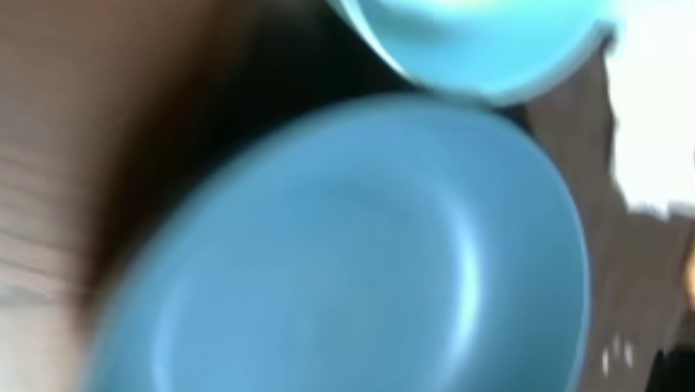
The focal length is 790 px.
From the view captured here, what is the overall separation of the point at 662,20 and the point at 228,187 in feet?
0.648

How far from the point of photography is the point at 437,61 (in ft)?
0.922

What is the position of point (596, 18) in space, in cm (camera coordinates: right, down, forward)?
(8.7, -6.3, 27.8)

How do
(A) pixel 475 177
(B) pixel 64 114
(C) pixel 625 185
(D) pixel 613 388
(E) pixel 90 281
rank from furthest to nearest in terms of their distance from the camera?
1. (D) pixel 613 388
2. (C) pixel 625 185
3. (A) pixel 475 177
4. (E) pixel 90 281
5. (B) pixel 64 114

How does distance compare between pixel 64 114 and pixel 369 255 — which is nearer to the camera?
pixel 64 114

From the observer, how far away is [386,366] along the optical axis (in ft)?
1.115

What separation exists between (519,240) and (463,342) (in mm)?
53

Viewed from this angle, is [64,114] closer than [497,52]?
Yes

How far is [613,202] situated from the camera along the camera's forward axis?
1.235 feet

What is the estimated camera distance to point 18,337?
266 mm

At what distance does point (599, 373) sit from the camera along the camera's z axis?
40.5 centimetres

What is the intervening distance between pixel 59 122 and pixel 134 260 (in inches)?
2.23

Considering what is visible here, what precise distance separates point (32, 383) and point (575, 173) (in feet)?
0.788

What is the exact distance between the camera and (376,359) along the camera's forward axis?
1.102 feet

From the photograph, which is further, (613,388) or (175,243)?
(613,388)

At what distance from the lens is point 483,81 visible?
27.4 cm

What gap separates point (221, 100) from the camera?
0.275m

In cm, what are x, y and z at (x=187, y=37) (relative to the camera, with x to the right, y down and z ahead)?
(-5.5, -5.4, 26.3)

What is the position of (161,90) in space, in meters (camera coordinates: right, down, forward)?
(-0.064, -0.036, 0.264)

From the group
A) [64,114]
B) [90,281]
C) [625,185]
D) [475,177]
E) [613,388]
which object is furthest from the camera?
[613,388]

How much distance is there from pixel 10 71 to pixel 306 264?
0.426 feet

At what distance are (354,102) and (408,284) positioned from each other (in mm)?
81

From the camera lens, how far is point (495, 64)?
282 millimetres
